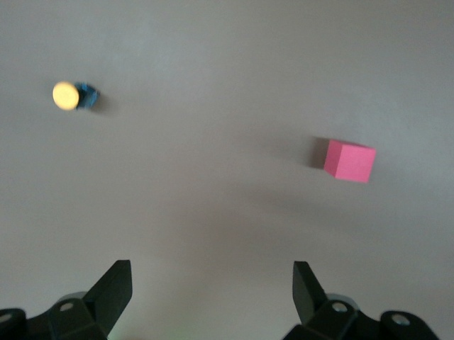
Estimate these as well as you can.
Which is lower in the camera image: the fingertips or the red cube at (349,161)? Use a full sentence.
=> The fingertips are lower in the camera image.
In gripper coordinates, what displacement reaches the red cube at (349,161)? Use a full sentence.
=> The hand-frame displacement from the fingertips to the red cube at (349,161) is 213 millimeters to the right, 56 millimeters up and 307 millimeters forward.
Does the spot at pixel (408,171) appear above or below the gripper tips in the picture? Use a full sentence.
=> The spot at pixel (408,171) appears above the gripper tips in the picture.
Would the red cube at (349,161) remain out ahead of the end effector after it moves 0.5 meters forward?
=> No
